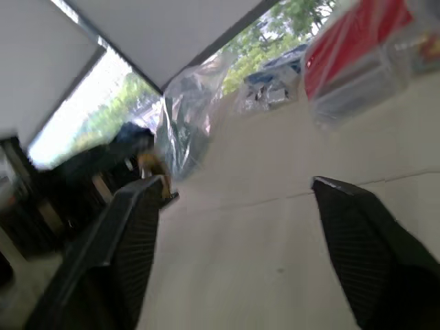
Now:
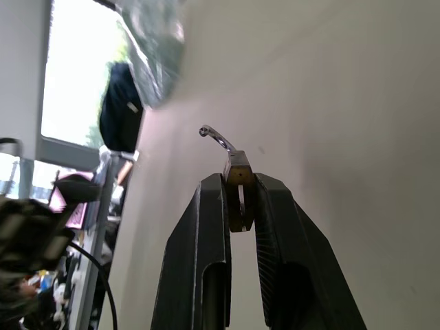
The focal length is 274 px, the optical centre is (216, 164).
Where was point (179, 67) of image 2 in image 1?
[200, 155]
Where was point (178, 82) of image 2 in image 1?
[196, 169]
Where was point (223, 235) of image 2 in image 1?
on the gripper
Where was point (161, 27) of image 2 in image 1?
[194, 118]
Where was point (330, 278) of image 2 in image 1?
on the gripper
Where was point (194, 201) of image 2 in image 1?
on the gripper
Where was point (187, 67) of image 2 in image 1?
[209, 160]
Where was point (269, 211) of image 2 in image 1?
on the gripper
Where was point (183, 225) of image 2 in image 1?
on the gripper
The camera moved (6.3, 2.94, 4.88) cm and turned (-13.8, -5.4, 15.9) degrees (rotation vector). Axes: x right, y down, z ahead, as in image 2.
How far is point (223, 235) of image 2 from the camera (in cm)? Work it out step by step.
In image 1: it moves with the camera, so can't triangulate
Depth ~ 6.5 cm
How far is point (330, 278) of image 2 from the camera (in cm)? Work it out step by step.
In image 1: it moves with the camera, so can't triangulate
Depth ~ 6.0 cm
